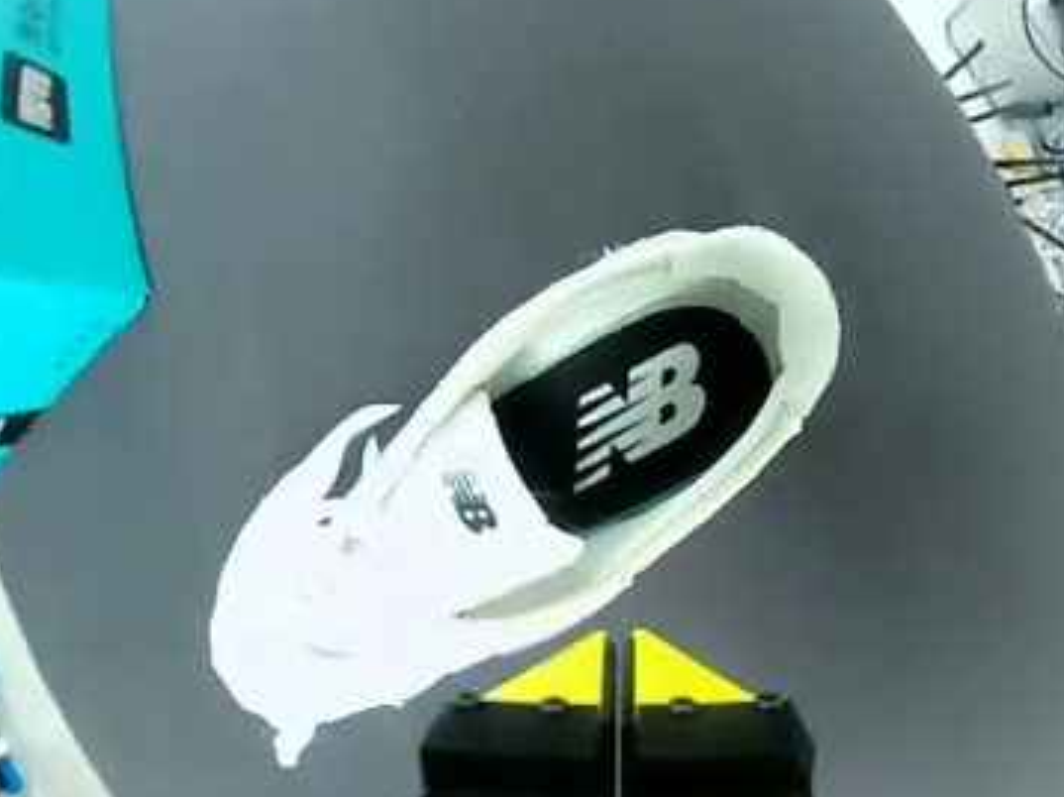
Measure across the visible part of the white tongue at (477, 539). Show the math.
Physical size ≈ 4.7 cm
Opposite edges: (419, 452), (512, 591)
Apparent size = sqrt((512 - 419)^2 + (591 - 452)^2) = 167 px
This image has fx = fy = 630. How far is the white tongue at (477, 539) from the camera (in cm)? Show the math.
Depth = focal length * physical size / apparent size = 630 * 4.7 / 167 = 17.7 cm
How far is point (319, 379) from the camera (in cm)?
26.5
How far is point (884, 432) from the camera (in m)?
0.25
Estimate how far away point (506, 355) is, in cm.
18.1
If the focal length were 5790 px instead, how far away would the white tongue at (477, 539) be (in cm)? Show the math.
Depth = focal length * physical size / apparent size = 5790 * 4.7 / 167 = 163.0 cm
